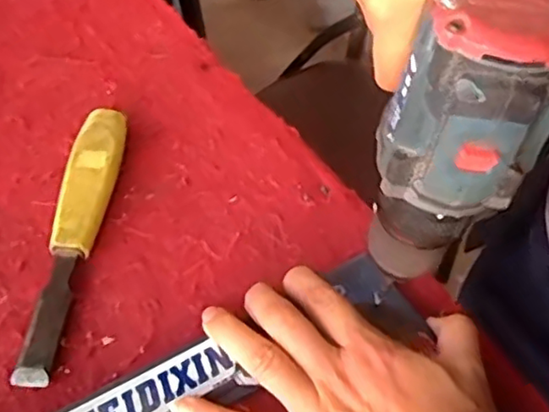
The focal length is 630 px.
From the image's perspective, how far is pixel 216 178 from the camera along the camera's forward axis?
432 mm

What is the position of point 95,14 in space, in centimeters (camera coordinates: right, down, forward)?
(-15.3, -16.3, 54.1)

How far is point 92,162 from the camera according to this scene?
15.98 inches

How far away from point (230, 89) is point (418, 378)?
283 mm

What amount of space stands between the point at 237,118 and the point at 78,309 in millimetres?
190

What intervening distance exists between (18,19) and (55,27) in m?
0.03

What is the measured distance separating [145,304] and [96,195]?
77mm

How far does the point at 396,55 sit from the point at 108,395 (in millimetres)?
214

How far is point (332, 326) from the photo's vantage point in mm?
325

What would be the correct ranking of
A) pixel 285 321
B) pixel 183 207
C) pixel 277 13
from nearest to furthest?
pixel 285 321
pixel 183 207
pixel 277 13

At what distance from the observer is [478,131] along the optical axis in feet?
0.75

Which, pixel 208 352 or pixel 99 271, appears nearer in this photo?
pixel 208 352

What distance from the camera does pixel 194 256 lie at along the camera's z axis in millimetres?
389

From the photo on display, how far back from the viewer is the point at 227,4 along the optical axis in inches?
80.47

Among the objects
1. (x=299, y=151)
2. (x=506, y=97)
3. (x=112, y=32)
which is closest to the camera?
(x=506, y=97)

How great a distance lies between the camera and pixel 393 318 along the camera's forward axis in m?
0.36

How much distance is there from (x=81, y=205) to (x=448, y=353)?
230 millimetres

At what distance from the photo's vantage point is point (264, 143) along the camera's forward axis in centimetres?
45.7

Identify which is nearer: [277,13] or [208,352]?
[208,352]

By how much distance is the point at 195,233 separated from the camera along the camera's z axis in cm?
40.0

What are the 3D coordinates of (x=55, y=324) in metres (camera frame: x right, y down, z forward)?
(-0.120, 0.065, 0.347)

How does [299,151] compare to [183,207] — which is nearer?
[183,207]

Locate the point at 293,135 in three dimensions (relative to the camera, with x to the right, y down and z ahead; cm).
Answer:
(1.4, -5.2, 46.9)
